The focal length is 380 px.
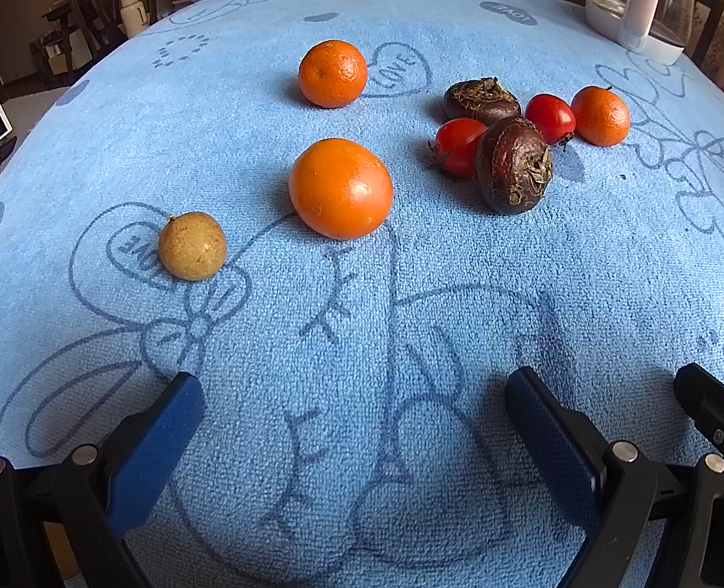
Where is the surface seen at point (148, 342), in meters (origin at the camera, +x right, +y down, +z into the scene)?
(-0.076, 0.018, 0.118)

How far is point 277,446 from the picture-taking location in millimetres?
102

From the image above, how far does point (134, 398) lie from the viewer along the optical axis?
10.7cm

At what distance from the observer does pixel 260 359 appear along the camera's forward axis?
117mm

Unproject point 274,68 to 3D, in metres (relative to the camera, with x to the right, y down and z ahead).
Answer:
(-0.060, -0.153, 0.218)

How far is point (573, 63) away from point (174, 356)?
348 millimetres

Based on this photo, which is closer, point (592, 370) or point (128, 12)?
point (592, 370)

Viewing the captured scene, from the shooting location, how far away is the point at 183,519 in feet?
0.290

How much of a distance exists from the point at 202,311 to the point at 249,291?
19 mm

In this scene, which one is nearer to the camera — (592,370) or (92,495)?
(92,495)

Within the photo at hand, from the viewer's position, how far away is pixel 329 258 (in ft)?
0.457

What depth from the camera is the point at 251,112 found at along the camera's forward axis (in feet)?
0.629

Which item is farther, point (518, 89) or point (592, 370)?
point (518, 89)

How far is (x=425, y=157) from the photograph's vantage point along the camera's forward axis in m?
0.170

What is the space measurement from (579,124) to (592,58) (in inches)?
6.40

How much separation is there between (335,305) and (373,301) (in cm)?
1.3

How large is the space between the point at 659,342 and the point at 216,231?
17.9 centimetres

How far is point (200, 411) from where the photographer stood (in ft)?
0.340

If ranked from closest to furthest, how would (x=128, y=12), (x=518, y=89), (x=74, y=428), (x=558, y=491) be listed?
(x=558, y=491) < (x=74, y=428) < (x=518, y=89) < (x=128, y=12)

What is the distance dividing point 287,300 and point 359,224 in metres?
0.037

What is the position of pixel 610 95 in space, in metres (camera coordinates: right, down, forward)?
(0.148, -0.113, 0.161)

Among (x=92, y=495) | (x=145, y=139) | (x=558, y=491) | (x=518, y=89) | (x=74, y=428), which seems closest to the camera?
(x=92, y=495)

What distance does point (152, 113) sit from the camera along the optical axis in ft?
0.637
